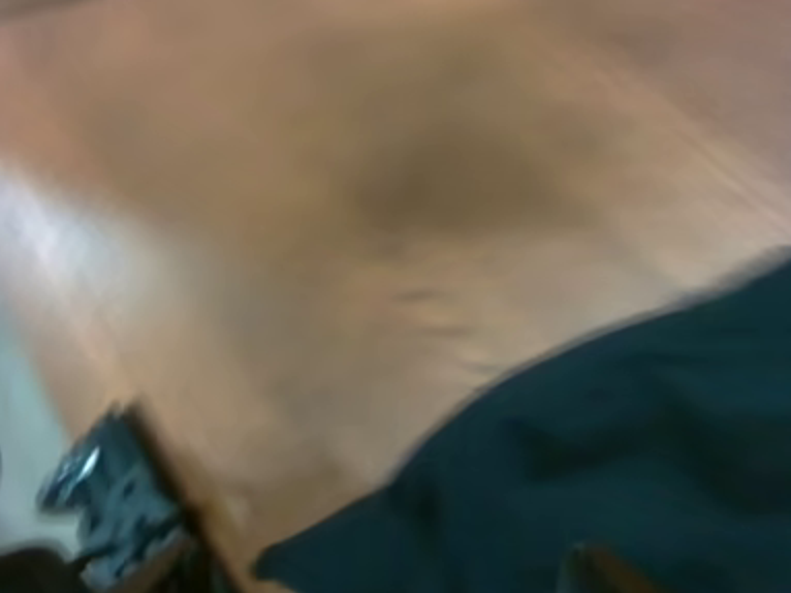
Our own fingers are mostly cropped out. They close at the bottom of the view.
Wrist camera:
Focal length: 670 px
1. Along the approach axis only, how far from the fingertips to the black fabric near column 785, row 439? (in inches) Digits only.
7.2
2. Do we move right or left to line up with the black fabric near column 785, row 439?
right
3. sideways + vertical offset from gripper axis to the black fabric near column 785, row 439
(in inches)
right by 7.1; down by 3.9
